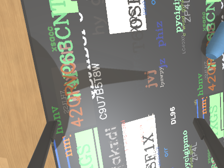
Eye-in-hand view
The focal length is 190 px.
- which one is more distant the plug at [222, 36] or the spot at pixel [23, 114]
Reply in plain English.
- Of the two, the plug at [222, 36] and the spot at pixel [23, 114], the farther is the spot at pixel [23, 114].
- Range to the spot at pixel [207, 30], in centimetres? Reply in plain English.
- From the viewpoint of this photo, the spot at pixel [207, 30] is 21.3 cm away.
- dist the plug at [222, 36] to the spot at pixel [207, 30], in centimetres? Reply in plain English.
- From the plug at [222, 36] to the spot at pixel [207, 30] it is 1.8 cm.
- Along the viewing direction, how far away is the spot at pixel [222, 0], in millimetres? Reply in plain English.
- The depth of the spot at pixel [222, 0] is 216 mm.
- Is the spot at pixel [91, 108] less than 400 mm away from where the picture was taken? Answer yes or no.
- yes
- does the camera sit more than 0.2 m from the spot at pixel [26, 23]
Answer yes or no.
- no
